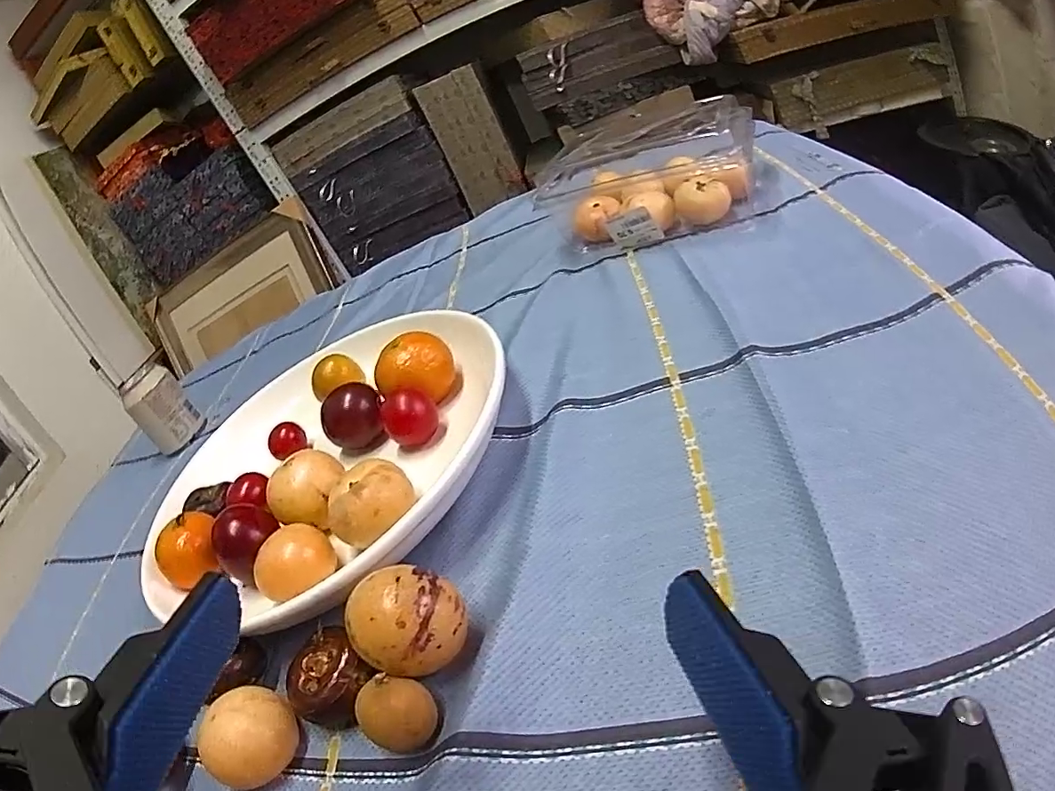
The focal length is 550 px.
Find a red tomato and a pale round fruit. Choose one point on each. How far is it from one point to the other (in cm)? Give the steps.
Red tomato: at (407, 415), depth ≈ 29.0 cm
Pale round fruit: at (249, 736), depth ≈ 17.6 cm
Difference across the image ≈ 13.7 cm
Depth difference = 29.0 - 17.6 = 11.4 cm
Total distance = √(difference across the image² + depth difference²) = √(13.7² + 11.4²) = 17.8 cm
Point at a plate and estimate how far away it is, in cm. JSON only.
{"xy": [229, 459], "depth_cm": 39.3}
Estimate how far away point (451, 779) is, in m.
0.154
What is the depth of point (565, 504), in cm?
22.6
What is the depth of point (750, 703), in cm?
7.0
